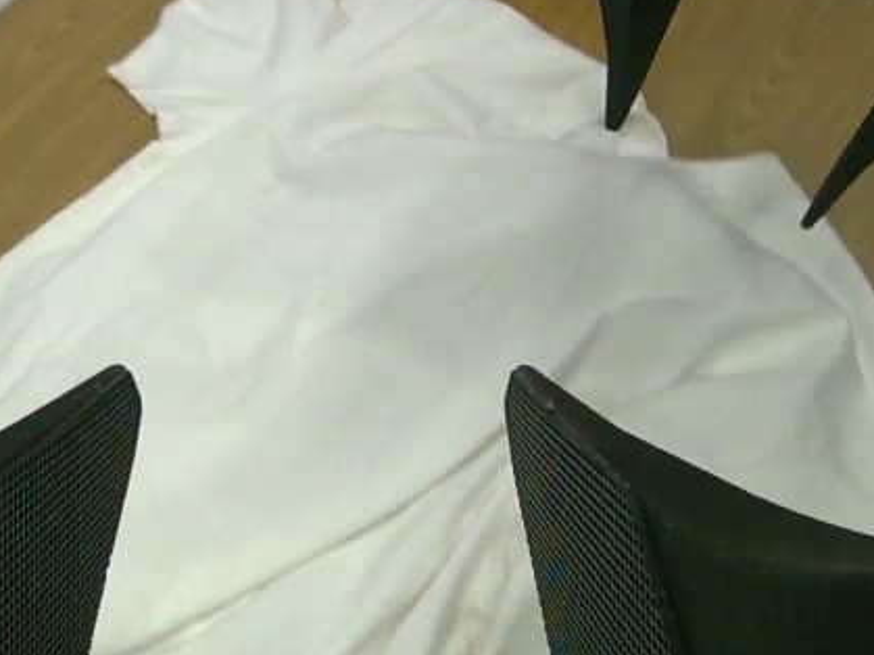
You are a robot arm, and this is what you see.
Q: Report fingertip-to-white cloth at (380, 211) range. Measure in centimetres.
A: That's about 30.4 cm.
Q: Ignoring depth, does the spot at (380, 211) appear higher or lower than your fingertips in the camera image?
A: The spot at (380, 211) is higher in the camera image.
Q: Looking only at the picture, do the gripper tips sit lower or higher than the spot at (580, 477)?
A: In the picture, the gripper tips appear higher than the spot at (580, 477).
